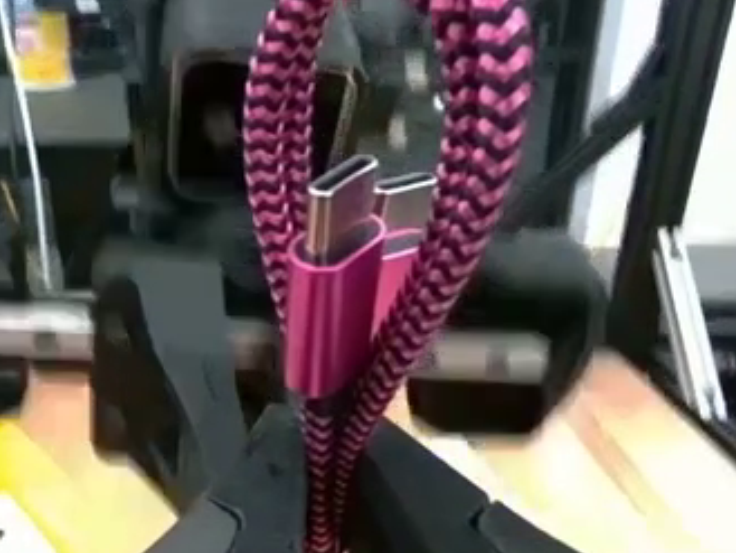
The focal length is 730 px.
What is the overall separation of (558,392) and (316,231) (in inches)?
5.94

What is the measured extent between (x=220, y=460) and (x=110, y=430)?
0.05 meters

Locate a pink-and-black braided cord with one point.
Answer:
[488,101]

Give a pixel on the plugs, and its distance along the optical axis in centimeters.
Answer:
(352, 240), 7.9 centimeters

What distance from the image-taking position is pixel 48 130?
0.90 metres

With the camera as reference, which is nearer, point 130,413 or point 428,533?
point 428,533

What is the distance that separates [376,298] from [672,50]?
0.58 metres

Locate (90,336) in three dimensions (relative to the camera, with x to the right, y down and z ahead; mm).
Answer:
(-71, 15, 176)

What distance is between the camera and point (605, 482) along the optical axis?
0.51m

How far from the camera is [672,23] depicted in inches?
23.21

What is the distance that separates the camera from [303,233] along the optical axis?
7.9 centimetres

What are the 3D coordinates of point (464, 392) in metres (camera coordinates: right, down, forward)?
(0.027, 0.034, 0.214)

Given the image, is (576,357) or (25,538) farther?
(25,538)

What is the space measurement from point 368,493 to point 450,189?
1.42 inches

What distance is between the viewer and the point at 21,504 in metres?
0.40

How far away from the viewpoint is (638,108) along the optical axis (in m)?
0.61

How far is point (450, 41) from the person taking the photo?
6.6 cm

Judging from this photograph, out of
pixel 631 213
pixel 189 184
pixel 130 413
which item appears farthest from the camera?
pixel 631 213

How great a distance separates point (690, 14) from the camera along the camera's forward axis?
582 mm
